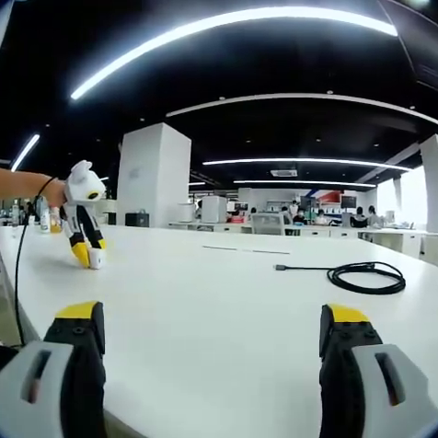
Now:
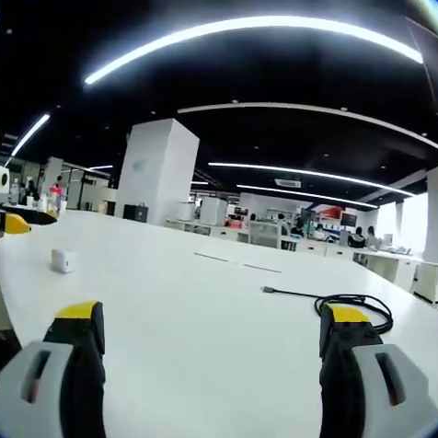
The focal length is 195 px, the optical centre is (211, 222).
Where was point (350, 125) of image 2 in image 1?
[338, 107]
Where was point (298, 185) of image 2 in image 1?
[295, 174]
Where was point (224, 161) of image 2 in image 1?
[218, 159]
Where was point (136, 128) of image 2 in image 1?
[127, 137]
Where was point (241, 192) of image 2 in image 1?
[239, 188]
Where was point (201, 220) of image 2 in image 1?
[202, 219]
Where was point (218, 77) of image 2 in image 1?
[202, 76]
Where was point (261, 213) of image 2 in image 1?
[261, 206]
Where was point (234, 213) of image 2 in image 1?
[234, 209]
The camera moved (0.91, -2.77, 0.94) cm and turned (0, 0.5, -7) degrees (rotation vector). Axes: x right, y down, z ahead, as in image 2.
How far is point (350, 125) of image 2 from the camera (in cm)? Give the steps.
In image 1: (338, 107)
Lens distortion: too large to triangulate
Depth ≈ 232.8 cm
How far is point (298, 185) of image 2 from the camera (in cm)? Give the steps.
In image 1: (295, 174)
Lens distortion: too large to triangulate
Depth ≈ 508.3 cm
